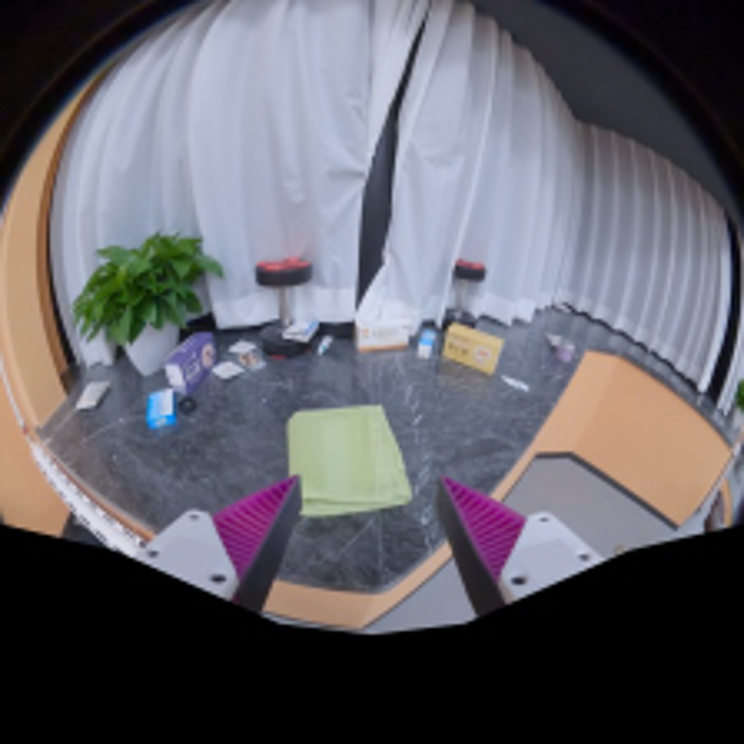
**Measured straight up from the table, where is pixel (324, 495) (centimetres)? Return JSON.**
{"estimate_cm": 2.0}

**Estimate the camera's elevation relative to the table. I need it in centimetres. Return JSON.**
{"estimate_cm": 42.5}

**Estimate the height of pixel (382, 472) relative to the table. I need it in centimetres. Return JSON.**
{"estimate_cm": 2.7}

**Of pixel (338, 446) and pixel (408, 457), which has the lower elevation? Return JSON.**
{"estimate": "pixel (408, 457)"}

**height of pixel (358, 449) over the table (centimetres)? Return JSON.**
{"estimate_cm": 3.2}

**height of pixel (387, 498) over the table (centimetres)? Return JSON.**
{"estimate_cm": 2.0}

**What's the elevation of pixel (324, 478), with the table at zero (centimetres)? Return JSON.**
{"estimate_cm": 2.4}

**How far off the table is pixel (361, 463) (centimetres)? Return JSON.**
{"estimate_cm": 2.9}

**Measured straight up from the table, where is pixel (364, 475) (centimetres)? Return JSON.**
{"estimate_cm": 2.7}

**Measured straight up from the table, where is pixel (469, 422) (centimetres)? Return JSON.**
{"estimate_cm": 0.0}

